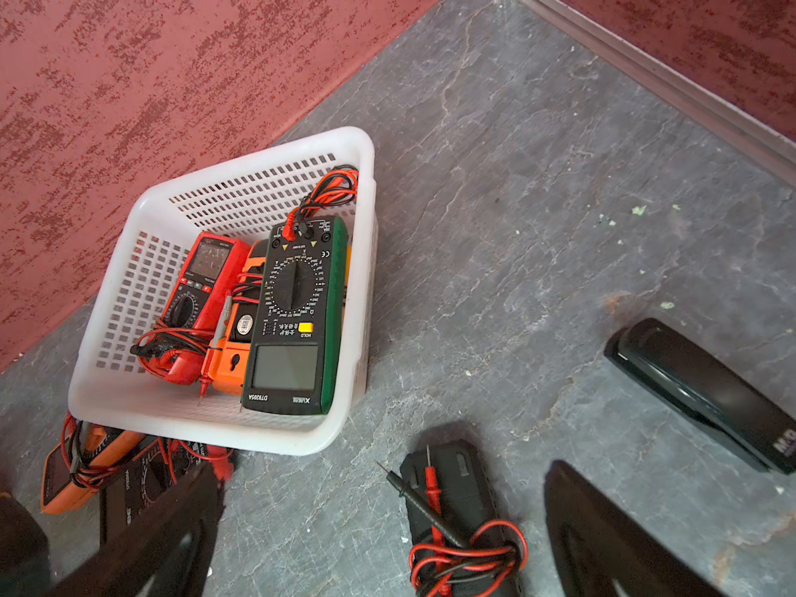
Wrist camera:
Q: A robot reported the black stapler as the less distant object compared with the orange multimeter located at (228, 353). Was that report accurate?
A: yes
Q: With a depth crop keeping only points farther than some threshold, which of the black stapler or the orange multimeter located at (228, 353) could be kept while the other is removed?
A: the orange multimeter
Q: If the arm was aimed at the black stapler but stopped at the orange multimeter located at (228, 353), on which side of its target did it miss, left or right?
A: left
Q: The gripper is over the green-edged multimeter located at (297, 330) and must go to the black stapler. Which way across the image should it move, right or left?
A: right
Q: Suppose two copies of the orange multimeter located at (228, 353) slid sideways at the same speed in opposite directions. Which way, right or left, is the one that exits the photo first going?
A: left
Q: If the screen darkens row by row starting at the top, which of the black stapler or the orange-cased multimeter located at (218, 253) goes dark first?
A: the orange-cased multimeter
